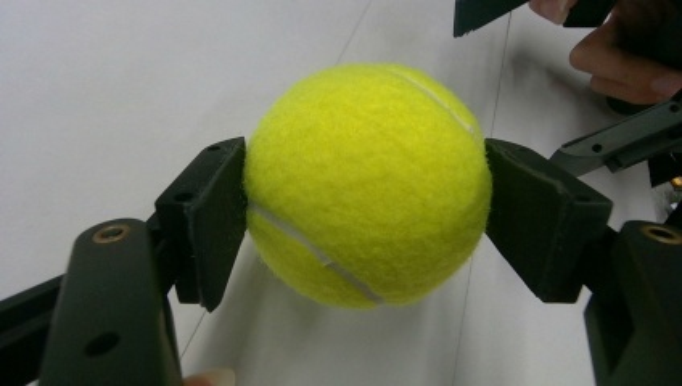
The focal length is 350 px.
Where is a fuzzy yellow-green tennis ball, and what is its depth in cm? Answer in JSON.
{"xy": [367, 174], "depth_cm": 7.7}
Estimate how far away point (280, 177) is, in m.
0.084
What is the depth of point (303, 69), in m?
0.175
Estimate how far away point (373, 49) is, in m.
0.197
